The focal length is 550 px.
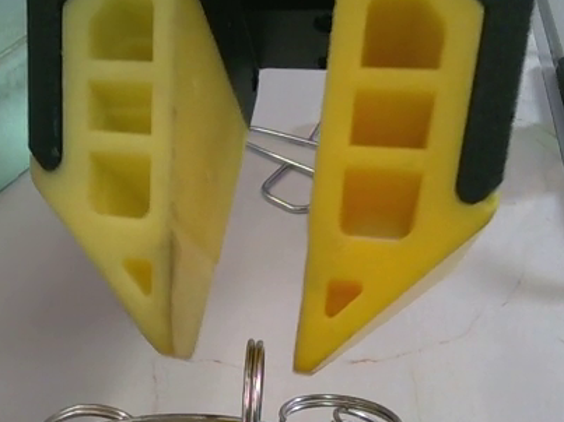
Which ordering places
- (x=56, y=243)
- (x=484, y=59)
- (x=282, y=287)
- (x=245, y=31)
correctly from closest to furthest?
(x=484, y=59), (x=245, y=31), (x=282, y=287), (x=56, y=243)

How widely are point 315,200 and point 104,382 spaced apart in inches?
9.54

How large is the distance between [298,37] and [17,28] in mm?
350

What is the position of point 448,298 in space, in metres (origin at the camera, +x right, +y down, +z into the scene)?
(0.091, 0.049, 0.307)

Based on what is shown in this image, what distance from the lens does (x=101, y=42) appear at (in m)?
0.089

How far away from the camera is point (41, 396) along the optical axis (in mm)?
278

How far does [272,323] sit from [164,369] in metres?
0.064

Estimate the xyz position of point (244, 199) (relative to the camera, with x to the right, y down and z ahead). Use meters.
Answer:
(-0.026, -0.008, 0.379)

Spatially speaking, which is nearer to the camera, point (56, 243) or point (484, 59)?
point (484, 59)

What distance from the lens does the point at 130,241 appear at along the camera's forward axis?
0.281ft

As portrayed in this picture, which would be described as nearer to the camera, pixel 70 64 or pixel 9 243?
pixel 70 64

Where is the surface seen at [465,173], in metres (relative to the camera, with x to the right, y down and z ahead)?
(0.025, -0.005, 0.078)

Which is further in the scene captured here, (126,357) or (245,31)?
(126,357)

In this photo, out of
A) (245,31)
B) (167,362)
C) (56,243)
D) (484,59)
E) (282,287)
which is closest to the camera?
(484,59)

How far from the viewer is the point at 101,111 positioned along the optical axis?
89 millimetres

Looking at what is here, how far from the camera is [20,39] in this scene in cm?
39.2

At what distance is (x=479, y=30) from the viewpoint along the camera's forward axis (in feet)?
0.254

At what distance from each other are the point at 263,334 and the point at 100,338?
94 mm

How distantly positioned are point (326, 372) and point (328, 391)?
1.2cm

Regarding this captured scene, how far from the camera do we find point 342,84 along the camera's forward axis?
80 millimetres

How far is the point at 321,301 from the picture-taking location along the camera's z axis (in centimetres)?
8.2

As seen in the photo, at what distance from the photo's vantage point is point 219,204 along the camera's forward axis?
0.371ft
